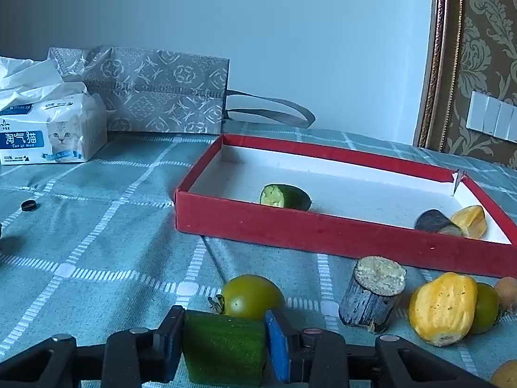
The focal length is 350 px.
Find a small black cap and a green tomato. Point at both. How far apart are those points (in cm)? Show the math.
Small black cap: pixel (28, 205), depth ≈ 29.5 cm
Green tomato: pixel (251, 296), depth ≈ 17.5 cm
Offset in the image plane ≈ 20.7 cm
Depth offset = 29.5 - 17.5 = 12.0 cm
Straight-line distance = √(offset in the image plane² + depth offset²) = √(20.7² + 12.0²) = 23.9 cm
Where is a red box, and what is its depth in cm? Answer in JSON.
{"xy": [323, 234], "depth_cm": 25.0}
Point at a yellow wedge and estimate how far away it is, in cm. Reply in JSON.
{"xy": [469, 217], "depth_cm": 28.3}
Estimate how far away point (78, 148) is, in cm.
39.3
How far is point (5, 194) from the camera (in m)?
0.316
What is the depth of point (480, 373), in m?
0.158
